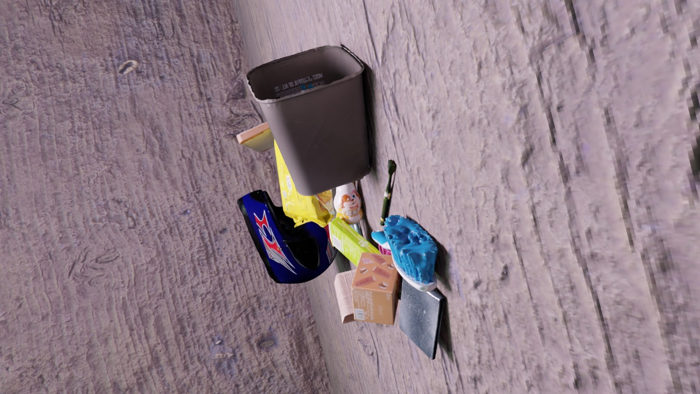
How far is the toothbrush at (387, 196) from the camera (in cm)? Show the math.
Edges: (393, 160), (384, 225)
True size across the view ≈ 12.1 cm
Size in the image = √((393 − 384)² + (225 − 160)²) = 66 px
Focal length ≈ 500 px
Depth = focal length × true size ÷ size in the image = 500 × 12.1 ÷ 66 = 91.7 cm
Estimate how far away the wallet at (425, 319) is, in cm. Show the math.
Edges: (437, 289), (424, 354)
True size across the view ≈ 10.9 cm
Size in the image = √((437 − 424)² + (354 − 289)²) = 66 px
Depth = focal length × true size ÷ size in the image = 500 × 10.9 ÷ 66 = 82.6 cm
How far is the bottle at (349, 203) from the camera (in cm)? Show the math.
Edges: (350, 182), (350, 224)
True size across the view ≈ 9.4 cm
Size in the image = 224 − 182 = 42 px
Depth = focal length × true size ÷ size in the image = 500 × 9.4 ÷ 42 = 111.9 cm
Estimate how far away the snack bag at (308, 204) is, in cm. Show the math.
Edges: (274, 141), (324, 227)
True size across the view ≈ 23.4 cm
Size in the image = √((324 − 274)² + (227 − 141)²) = 99 px
Depth = focal length × true size ÷ size in the image = 500 × 23.4 ÷ 99 = 118.2 cm
